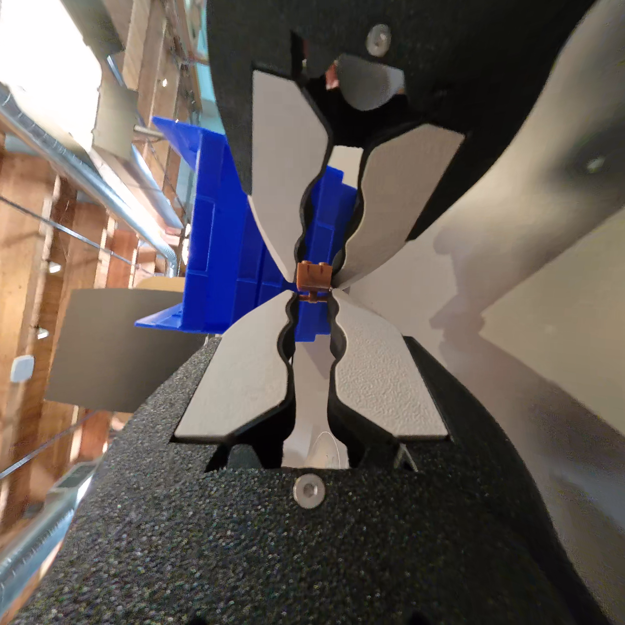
| the point at (0, 508) camera distance | 314 cm |
| the point at (101, 438) depth (from camera) | 490 cm |
| the point at (236, 243) distance from viewpoint | 28 cm |
| camera-to-point at (29, 178) distance | 276 cm |
